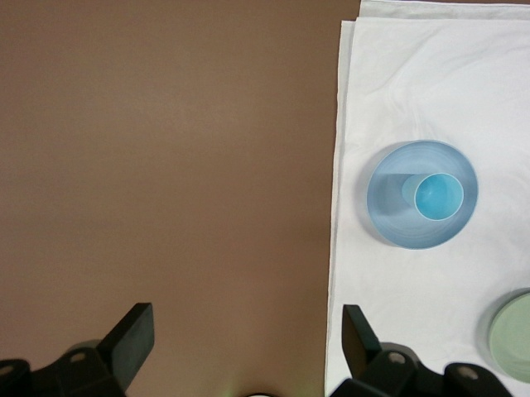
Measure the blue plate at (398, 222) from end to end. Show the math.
True size ~ 19.7 cm
Edge pixels: (367, 194), (477, 194)
Size in the image = 477 - 367 = 110 px
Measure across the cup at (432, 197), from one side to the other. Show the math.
True size ~ 7.8 cm
Edge pixels: (432, 174), (432, 220)
Size in the image = 220 - 174 = 46 px
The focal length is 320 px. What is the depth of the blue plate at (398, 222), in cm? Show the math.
Distance = focal length * true size / size in the image = 320 * 19.7 / 110 = 57.3 cm
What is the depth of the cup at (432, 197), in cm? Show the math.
Distance = focal length * true size / size in the image = 320 * 7.8 / 46 = 54.3 cm
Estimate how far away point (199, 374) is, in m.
0.680
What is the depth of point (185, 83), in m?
0.572
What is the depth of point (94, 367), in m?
0.100
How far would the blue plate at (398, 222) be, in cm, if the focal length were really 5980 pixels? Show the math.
Distance = focal length * true size / size in the image = 5980 * 19.7 / 110 = 1071.0 cm
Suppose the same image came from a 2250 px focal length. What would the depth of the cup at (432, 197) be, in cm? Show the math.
Distance = focal length * true size / size in the image = 2250 * 7.8 / 46 = 381.5 cm
